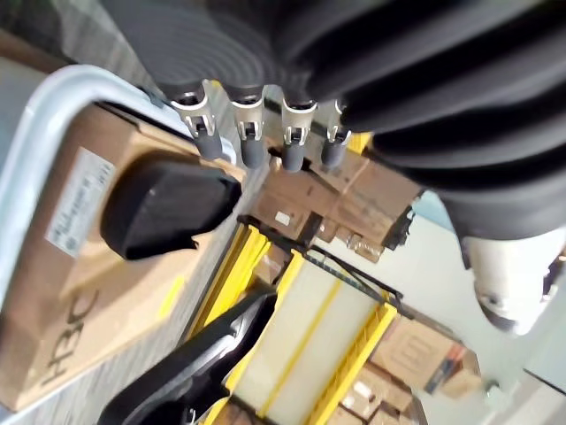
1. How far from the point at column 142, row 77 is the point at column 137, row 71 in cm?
2.8 cm.
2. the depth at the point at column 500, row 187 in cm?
10.4 cm.
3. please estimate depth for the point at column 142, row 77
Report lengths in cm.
85.9 cm.
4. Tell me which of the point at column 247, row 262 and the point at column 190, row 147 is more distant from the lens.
The point at column 247, row 262.
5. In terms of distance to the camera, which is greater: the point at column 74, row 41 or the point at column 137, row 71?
The point at column 137, row 71.
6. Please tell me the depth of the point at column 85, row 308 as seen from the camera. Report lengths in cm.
38.1 cm.
